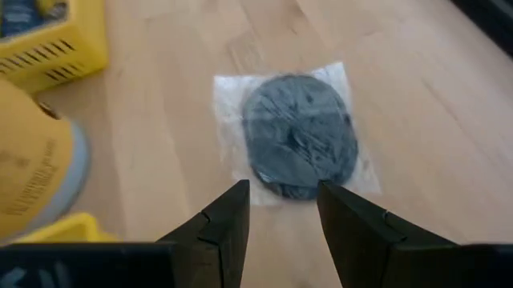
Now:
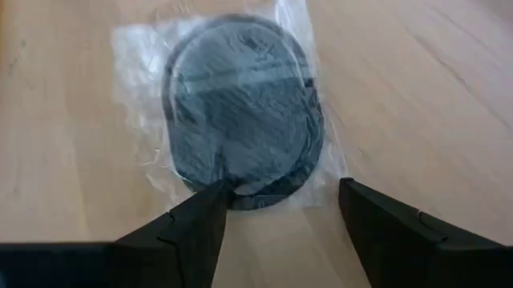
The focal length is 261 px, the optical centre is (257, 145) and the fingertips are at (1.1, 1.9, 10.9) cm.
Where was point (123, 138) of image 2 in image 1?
[213, 141]
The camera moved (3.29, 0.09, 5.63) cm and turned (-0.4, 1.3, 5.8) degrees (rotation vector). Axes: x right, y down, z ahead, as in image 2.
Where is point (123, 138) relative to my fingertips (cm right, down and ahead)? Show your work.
In image 1: (213, 141)
Lens distortion: small
With the camera's turn undone = (213, 141) rotated by (0.4, -1.3, -5.8) degrees = (207, 144)
Shift in x = 207 - 123 = 84 px
Pixels from centre = 207 - 257 = -50 px
Depth = (focal length × move right - pixels from centre × move ahead) / shift = (261 × 3.29 - (-50) × 5.63) / 84 = (858.69 - (-281.5)) / 84 = 1140.19 / 84 = 13.6 cm
Right of the camera = (x - centre x) × depth / focal length = (123 - 257) × 13.6 / 261 = -7.0 cm
Down from the camera = (y - centre y) × depth / focal length = (138 - 145) × 13.6 / 261 = -0.4 cm
From the fingertips = (right, down, depth) - fingertips = (-7.0, -0.4, 13.6) - (1.1, 1.9, 10.9) = (-8.1, -2.3, 2.7) cm
Would closing now pinch that exact spot? no
